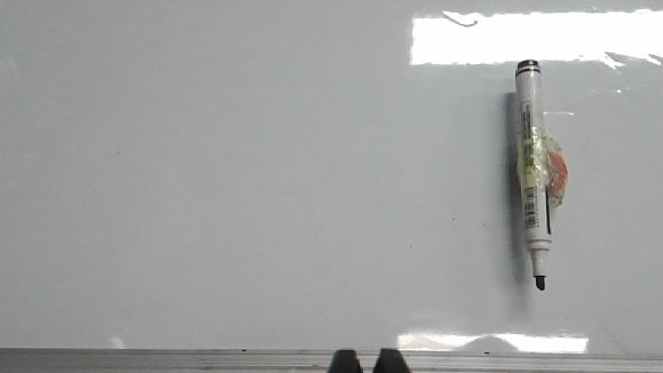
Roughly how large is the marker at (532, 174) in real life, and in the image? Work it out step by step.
Real size ≈ 13.7 cm
Endpoints: (523, 61), (543, 288)
Apparent size = √((543 − 523)² + (288 − 61)²) = 228 px
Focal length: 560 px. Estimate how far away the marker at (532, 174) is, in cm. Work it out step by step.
Distance from the camera = focal length × real size ÷ apparent size = 560 × 13.7 ÷ 228 = 33.6 cm
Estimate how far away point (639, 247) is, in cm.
33.6
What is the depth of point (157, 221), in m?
0.34
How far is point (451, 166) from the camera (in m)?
0.35
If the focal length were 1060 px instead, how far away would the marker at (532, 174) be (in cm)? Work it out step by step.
Distance from the camera = focal length × real size ÷ apparent size = 1060 × 13.7 ÷ 228 = 63.7 cm
